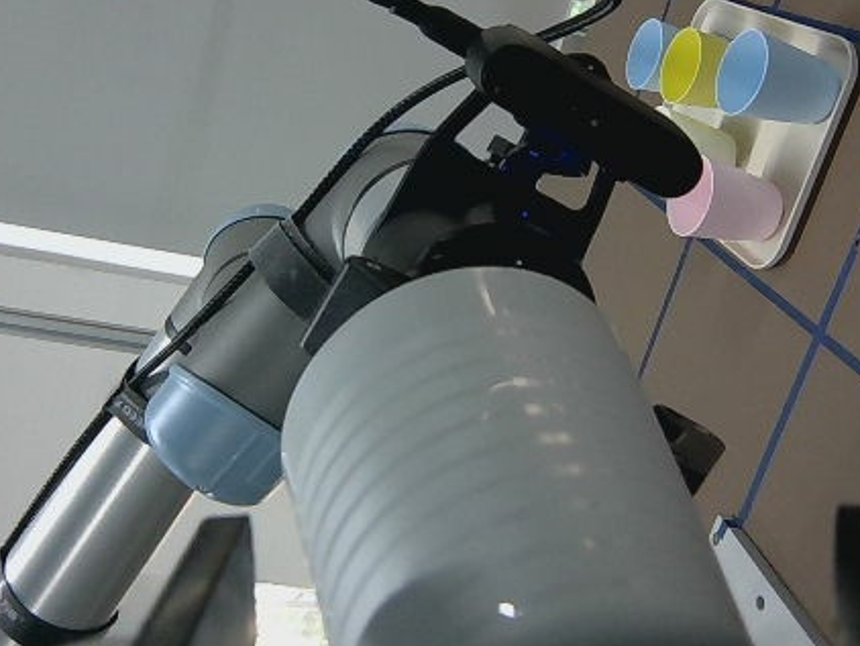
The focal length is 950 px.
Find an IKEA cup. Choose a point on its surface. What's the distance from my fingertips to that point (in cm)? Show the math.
Where the fingertips would meet: at (538, 533), depth ~ 16.0 cm
IKEA cup: at (689, 74), depth ~ 93.0 cm
Forward = object depth - fingertip depth = 93.0 - 16.0 = 77.0 cm
Right of the fingertips ~ 20.5 cm
Down from the fingertips ~ -17.3 cm
Straight-line distance = sqrt(forward**2 + right**2 + down**2) = sqrt(77.0**2 + 20.5**2 + (-17.3)**2) = 81.5 cm
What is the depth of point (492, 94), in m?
0.32
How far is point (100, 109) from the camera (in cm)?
229.0
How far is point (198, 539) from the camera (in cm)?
14.2
